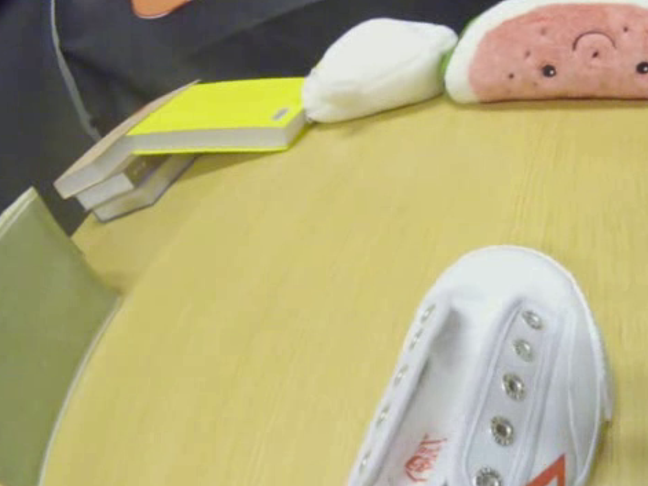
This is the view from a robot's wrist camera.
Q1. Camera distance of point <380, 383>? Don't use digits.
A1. Two hundred eighteen millimetres.

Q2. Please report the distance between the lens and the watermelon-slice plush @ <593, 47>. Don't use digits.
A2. Three hundred twenty-seven millimetres.

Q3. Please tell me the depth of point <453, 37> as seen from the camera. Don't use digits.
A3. Four hundred seventy-three millimetres.

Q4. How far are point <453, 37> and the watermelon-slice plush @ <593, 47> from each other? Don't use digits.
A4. One hundred eighty-six millimetres.

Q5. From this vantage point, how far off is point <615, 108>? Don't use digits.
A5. Three hundred forty-nine millimetres.

